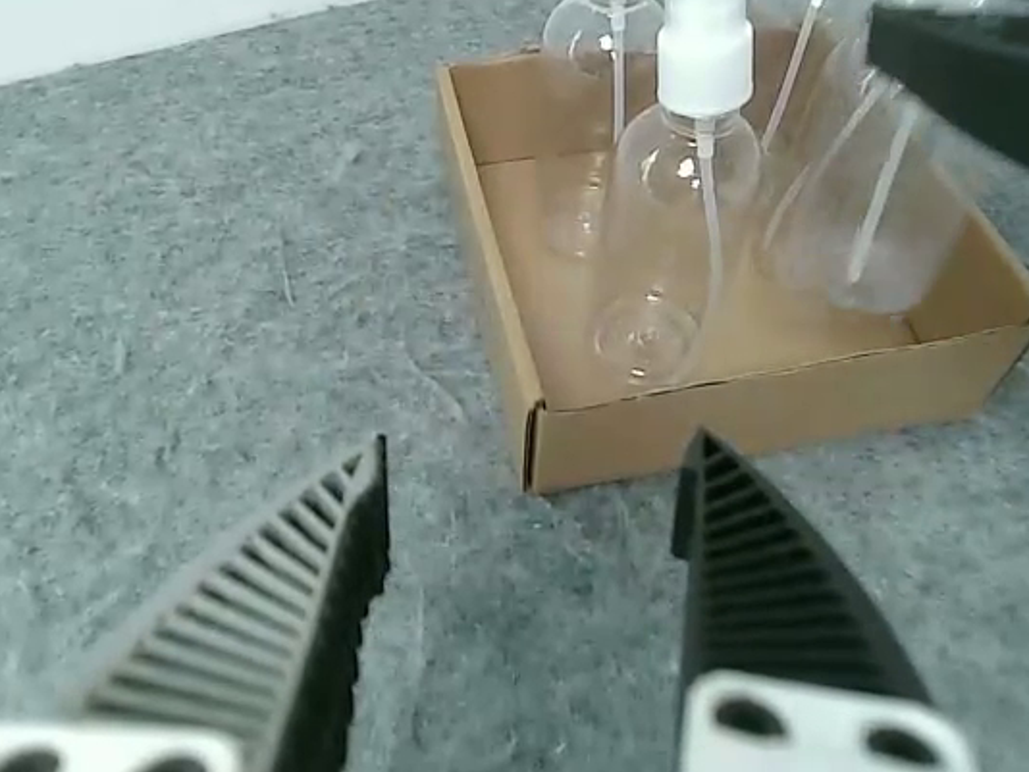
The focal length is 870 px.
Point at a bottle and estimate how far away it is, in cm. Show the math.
Location: (685, 172)
Edge pixels: (622, 138), (757, 168)
Size in the image = √((757 - 622)² + (168 - 138)²) = 138 px
True size ≈ 3.8 cm
Depth = focal length · true size / size in the image = 870 · 3.8 / 138 = 24.0 cm
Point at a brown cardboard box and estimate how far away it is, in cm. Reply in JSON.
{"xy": [791, 378], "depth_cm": 24.2}
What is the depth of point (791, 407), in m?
0.255
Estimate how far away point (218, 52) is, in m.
0.426
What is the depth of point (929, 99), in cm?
17.2
